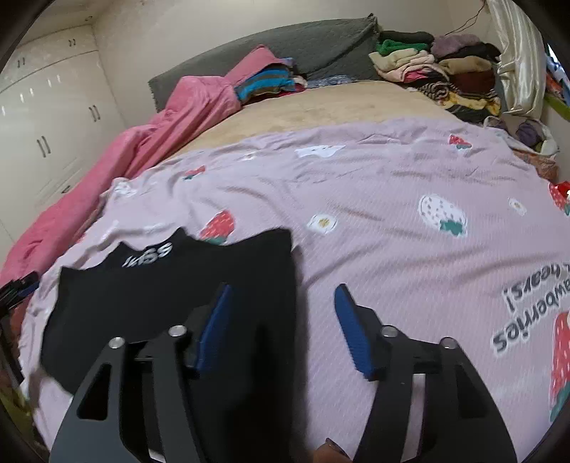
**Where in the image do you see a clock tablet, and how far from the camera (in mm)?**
Not in frame

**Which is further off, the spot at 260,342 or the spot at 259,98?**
spot at 259,98

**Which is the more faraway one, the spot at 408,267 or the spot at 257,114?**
spot at 257,114

